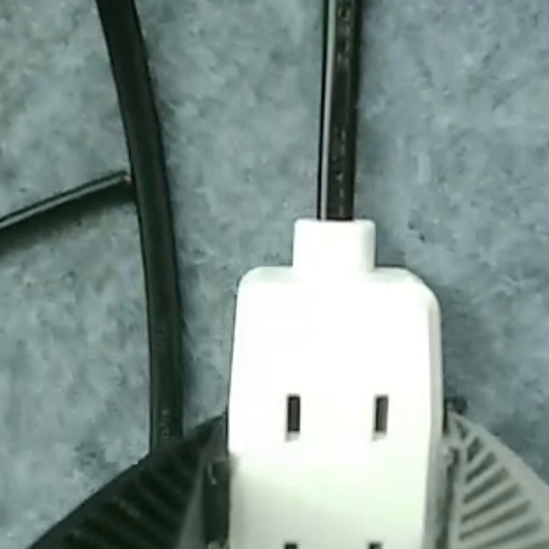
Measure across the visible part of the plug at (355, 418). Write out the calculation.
True size ~ 3.0 cm
Opposite edges: (228, 418), (440, 418)
Size in the image = 440 - 228 = 212 px
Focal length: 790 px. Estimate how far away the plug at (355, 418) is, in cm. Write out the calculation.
Distance from the camera = focal length * true size / size in the image = 790 * 3.0 / 212 = 11.2 cm
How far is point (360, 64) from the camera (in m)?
0.11
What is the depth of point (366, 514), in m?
0.12
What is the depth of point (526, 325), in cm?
12.2
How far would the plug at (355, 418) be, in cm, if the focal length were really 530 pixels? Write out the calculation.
Distance from the camera = focal length * true size / size in the image = 530 * 3.0 / 212 = 7.5 cm
